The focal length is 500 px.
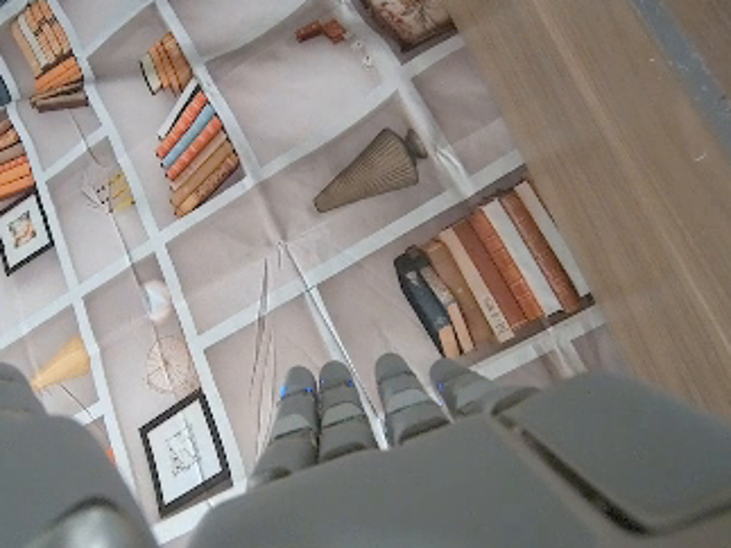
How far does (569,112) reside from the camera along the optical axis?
44.6cm

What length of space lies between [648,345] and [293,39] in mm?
509

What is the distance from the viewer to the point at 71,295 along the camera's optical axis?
63.3cm

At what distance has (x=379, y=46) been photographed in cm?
64.0

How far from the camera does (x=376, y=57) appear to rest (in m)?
0.637

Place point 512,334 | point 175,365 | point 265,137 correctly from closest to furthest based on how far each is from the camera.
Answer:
point 512,334 < point 175,365 < point 265,137

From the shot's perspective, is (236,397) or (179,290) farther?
(179,290)

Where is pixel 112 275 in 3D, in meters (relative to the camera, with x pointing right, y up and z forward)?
(-0.341, 0.000, 0.629)

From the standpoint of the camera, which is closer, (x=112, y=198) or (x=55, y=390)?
(x=55, y=390)

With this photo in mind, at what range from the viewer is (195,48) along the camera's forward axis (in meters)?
0.702

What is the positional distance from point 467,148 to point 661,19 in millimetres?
287

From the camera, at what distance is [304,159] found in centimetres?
62.8

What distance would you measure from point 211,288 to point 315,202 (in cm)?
15.9

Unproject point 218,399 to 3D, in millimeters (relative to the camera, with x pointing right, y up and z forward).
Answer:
(-171, -134, 553)

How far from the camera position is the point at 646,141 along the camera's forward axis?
0.360m

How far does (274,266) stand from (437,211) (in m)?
0.190

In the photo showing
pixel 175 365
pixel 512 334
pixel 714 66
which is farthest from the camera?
pixel 175 365

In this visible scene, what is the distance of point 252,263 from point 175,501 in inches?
10.64

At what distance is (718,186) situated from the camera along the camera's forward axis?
31.2cm

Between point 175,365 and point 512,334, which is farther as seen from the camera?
point 175,365

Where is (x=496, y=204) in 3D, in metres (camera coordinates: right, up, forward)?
(0.131, 0.064, 0.571)

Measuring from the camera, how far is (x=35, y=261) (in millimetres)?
661

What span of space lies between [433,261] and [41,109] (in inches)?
25.40
